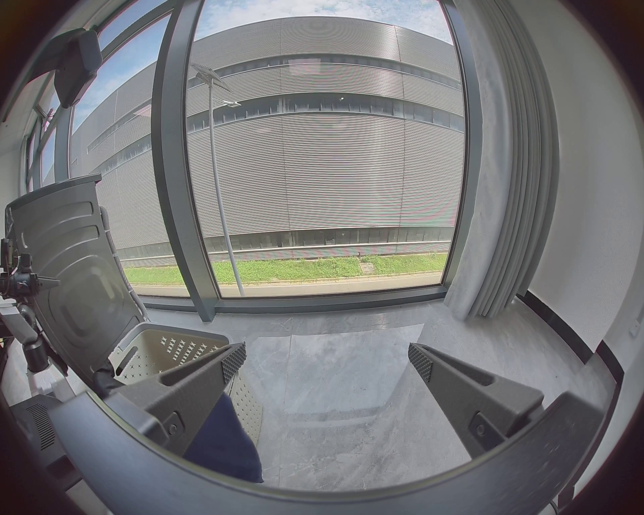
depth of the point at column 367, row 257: 93.5 cm
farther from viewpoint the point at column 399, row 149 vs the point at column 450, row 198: The point at column 450, row 198
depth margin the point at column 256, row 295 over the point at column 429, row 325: 20.3 cm
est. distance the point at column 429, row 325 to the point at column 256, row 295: 98.1 cm
